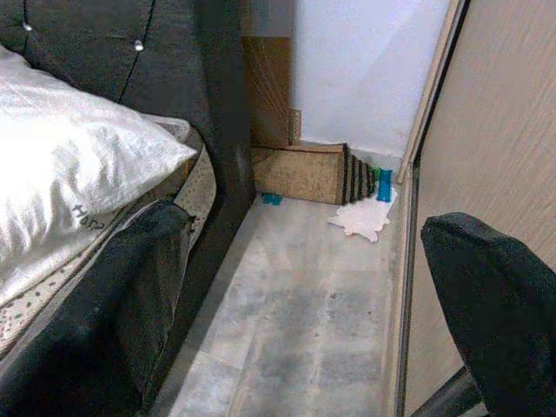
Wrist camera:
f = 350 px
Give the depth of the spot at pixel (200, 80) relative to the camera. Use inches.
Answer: 27.3 inches
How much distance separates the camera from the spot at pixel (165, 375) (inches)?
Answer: 30.8 inches
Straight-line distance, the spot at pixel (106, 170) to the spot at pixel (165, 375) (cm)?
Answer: 50.2 centimetres
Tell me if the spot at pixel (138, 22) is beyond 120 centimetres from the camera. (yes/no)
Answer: no
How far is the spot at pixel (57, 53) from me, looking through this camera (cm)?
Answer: 74.9 centimetres
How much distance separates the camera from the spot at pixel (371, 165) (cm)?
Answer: 117.2 centimetres
